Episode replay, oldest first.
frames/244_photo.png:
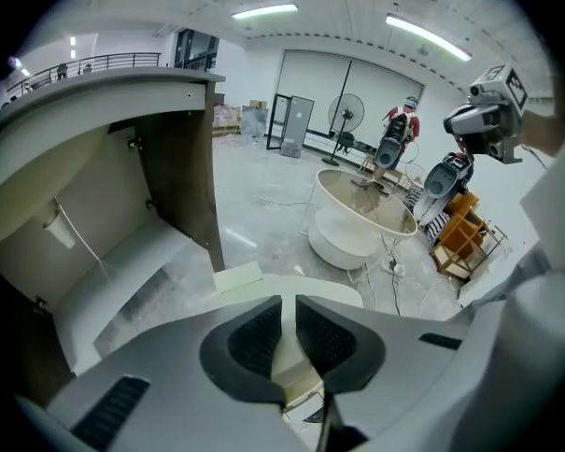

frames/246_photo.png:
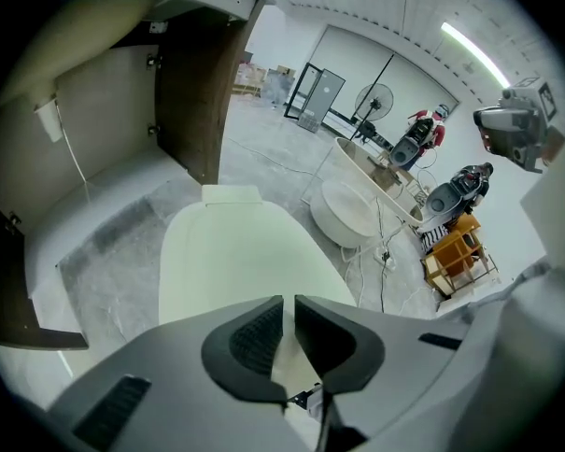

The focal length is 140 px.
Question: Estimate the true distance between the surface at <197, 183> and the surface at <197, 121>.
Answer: 0.48 m

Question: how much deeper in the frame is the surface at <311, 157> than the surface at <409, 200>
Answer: 0.84 m

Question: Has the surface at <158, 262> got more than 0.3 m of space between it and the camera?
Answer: yes

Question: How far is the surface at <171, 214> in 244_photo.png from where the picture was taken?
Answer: 0.52 m

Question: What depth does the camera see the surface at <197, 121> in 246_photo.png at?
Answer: 0.31 m

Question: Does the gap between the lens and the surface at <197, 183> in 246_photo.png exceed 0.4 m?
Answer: yes

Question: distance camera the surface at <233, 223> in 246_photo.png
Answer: 0.20 m

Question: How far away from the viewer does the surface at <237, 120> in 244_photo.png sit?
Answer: 3.44 m

